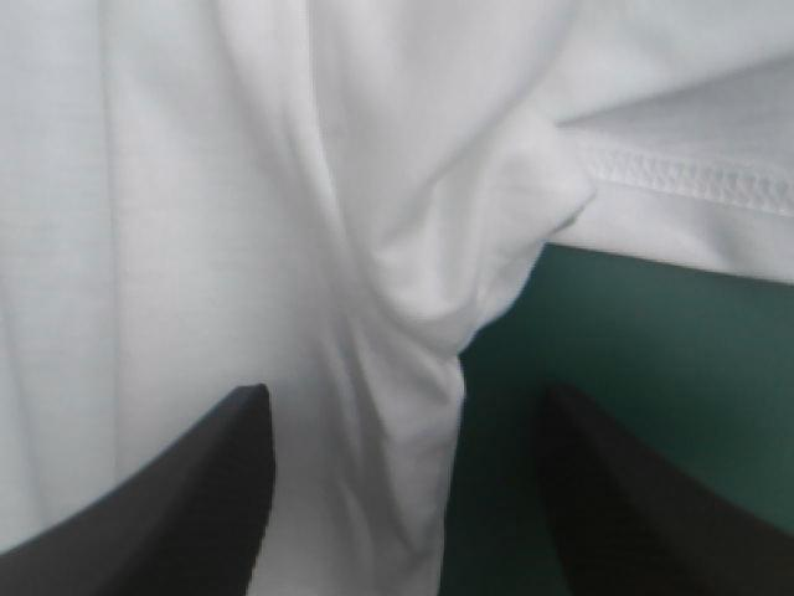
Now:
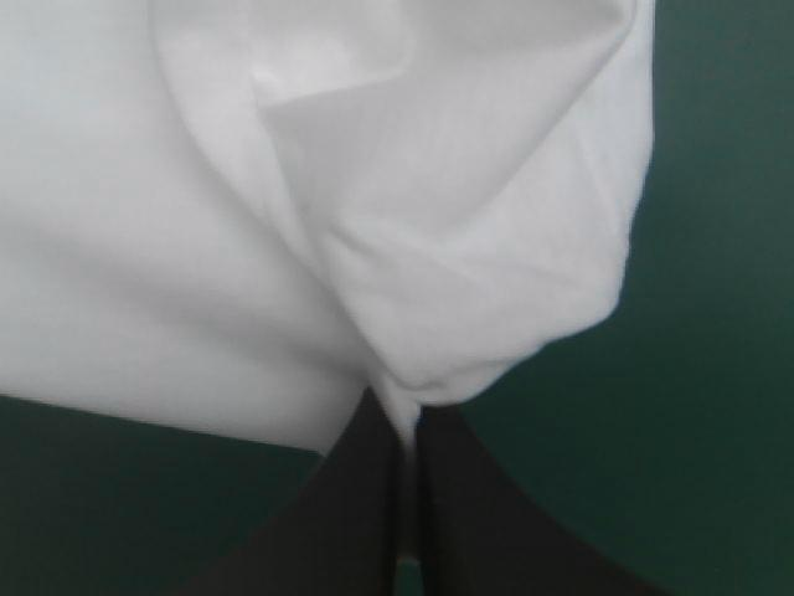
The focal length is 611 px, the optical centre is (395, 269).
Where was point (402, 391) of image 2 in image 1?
moved
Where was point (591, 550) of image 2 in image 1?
on the gripper
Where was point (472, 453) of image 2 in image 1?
on the gripper
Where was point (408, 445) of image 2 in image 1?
on the gripper
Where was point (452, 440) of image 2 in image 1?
on the gripper
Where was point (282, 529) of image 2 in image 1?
on the gripper
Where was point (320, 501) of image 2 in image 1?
on the gripper
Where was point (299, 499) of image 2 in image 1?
on the gripper
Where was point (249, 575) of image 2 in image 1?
on the gripper
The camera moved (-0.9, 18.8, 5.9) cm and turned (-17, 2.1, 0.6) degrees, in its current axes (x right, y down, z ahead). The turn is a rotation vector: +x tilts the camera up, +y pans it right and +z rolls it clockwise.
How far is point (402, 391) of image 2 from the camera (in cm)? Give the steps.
In image 1: it moved, so can't triangulate
Depth by eye ≈ 11.3 cm
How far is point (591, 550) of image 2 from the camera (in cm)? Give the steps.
In image 1: it moves with the camera, so can't triangulate
Depth by eye ≈ 6.7 cm
